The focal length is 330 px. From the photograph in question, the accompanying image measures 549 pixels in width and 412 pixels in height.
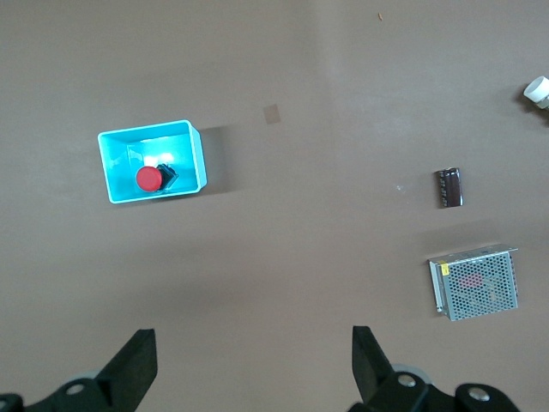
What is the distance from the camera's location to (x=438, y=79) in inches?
21.01

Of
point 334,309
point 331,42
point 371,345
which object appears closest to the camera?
point 371,345

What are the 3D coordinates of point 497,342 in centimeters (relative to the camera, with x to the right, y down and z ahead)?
(38.6, 23.4, 57.8)

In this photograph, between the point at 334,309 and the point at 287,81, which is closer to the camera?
the point at 287,81

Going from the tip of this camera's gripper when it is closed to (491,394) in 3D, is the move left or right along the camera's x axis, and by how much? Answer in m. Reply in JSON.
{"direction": "right", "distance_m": 0.072}

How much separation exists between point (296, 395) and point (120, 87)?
2.047ft

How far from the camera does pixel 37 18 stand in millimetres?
550

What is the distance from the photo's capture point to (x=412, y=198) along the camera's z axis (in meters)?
0.56

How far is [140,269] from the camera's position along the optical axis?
1.938 feet

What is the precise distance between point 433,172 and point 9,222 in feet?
2.45

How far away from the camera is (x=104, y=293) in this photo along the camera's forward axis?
0.60 m

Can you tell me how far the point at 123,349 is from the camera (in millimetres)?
128

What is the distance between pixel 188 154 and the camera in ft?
1.85

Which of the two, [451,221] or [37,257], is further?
[37,257]

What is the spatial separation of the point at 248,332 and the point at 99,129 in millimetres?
440

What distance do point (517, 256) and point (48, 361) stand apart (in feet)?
2.84

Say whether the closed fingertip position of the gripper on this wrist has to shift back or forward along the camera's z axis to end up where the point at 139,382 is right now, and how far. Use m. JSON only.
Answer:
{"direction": "back", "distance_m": 0.034}

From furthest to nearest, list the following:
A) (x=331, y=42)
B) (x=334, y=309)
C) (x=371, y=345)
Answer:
(x=334, y=309) > (x=331, y=42) > (x=371, y=345)

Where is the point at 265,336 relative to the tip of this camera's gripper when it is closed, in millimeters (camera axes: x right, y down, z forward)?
(-11, 166, 431)

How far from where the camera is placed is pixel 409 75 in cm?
53.5

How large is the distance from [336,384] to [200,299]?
0.29m

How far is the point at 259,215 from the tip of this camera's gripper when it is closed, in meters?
0.41

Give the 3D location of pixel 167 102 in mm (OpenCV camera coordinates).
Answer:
(-184, -180, 557)

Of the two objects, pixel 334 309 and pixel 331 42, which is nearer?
pixel 331 42

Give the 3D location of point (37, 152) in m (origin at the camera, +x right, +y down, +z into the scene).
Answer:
(-0.418, -0.100, 0.575)

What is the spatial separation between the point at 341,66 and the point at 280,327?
1.497 feet

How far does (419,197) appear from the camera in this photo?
0.56 m
